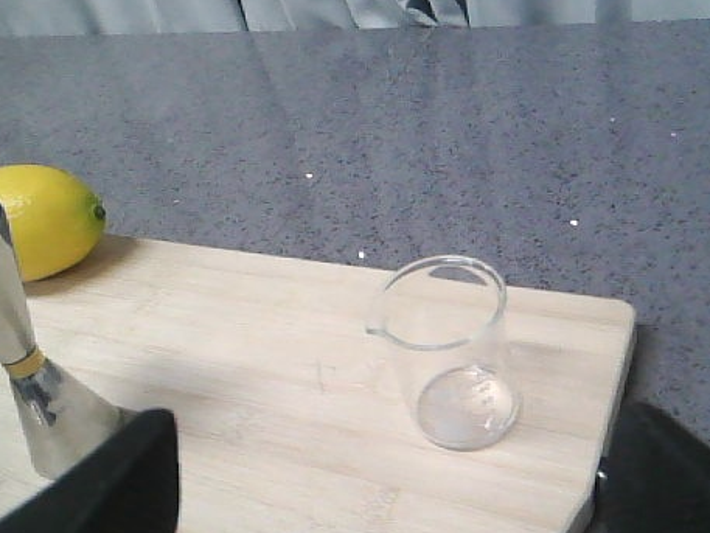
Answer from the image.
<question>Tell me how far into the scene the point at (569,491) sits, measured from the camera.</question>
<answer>~10.6 inches</answer>
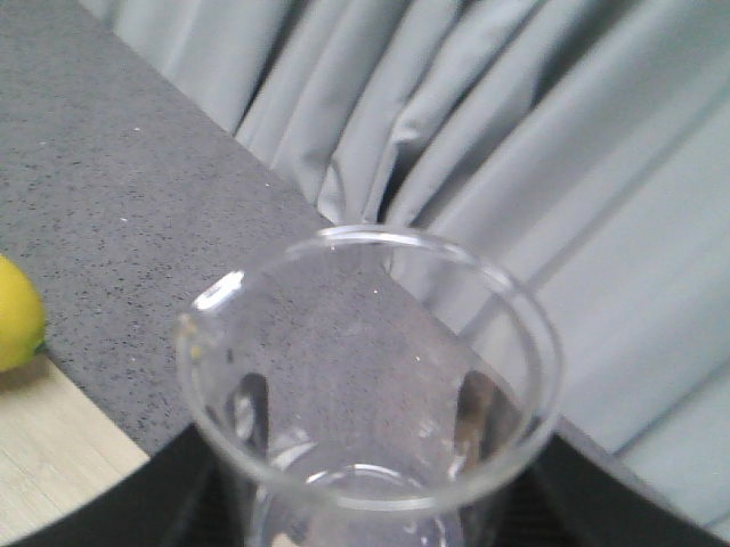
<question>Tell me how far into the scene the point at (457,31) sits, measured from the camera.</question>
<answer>~18.1 inches</answer>
